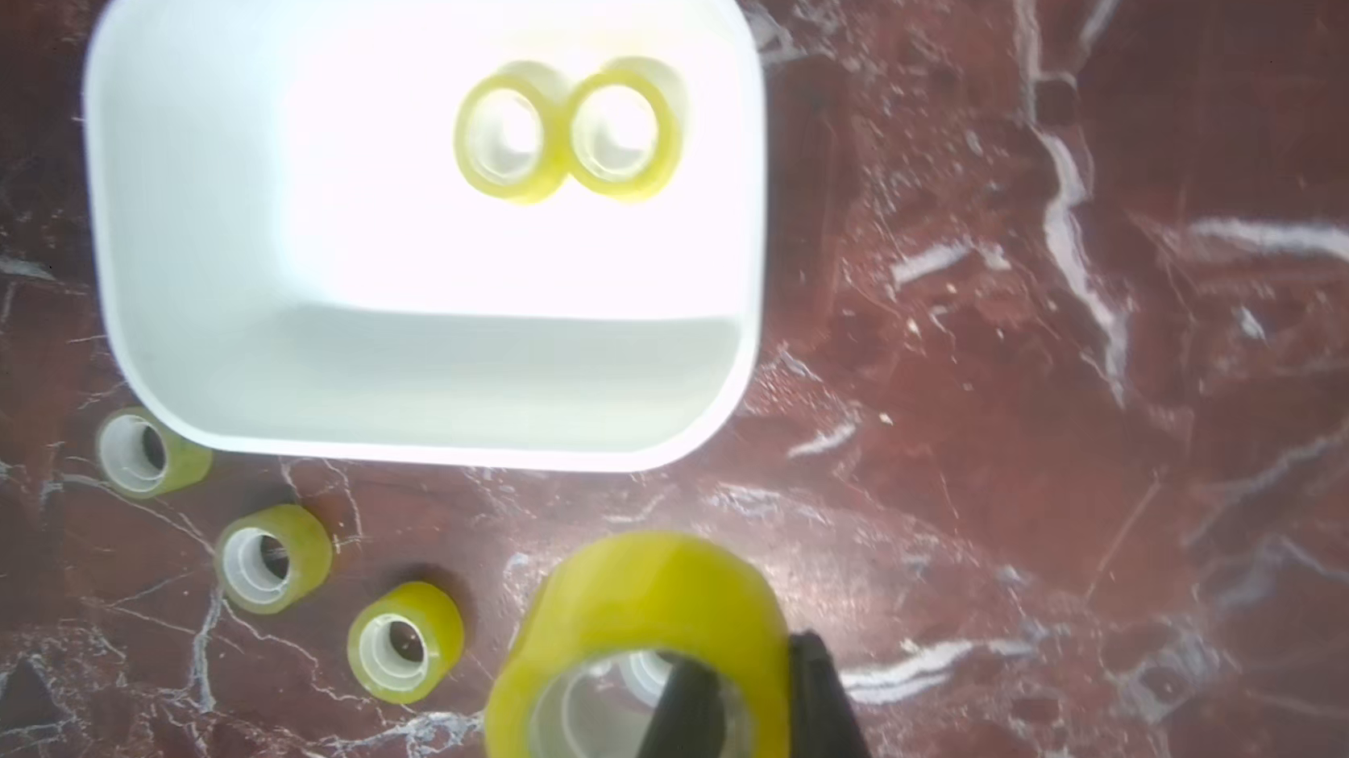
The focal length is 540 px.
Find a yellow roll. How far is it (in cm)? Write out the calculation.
Position in the image: (398, 674)
Edge pixels: (370, 605), (442, 677)
Span in the image = sqrt((442 - 370)**2 + (677 - 605)**2) = 102 px
Physical span ~ 4.7 cm
Distance from the camera = focal length * physical span / span in the image = 540 * 4.7 / 102 = 24.9 cm
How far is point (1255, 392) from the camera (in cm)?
23.0
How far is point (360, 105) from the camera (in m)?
0.250
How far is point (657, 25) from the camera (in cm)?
21.1
